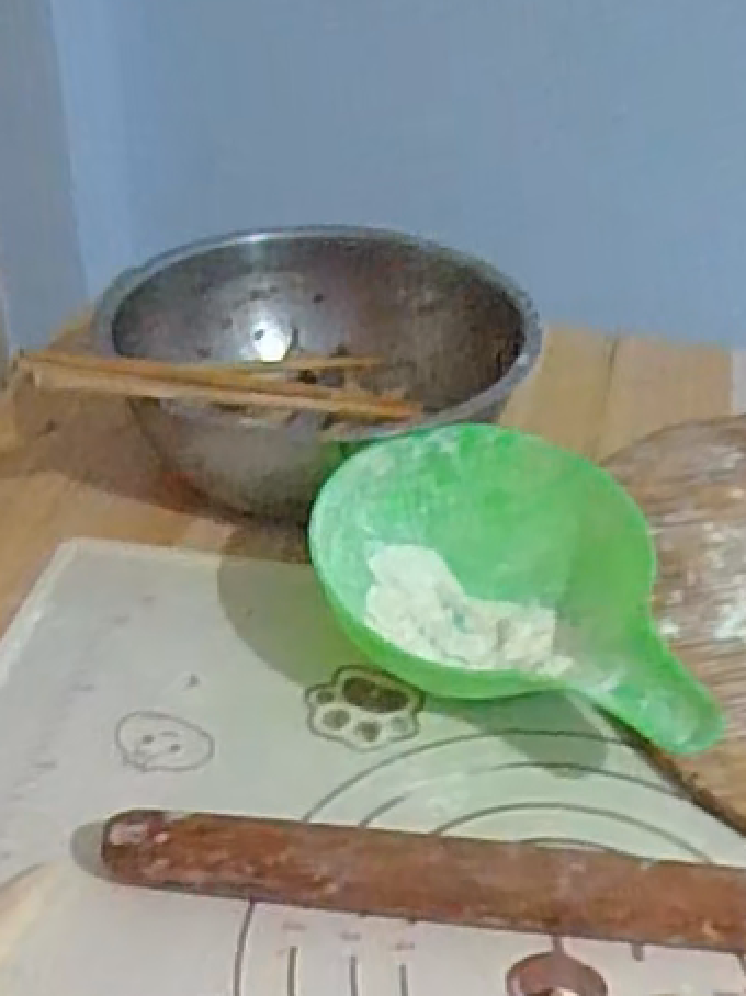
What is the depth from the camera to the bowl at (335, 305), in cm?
65.5
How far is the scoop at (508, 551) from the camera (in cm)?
54.3
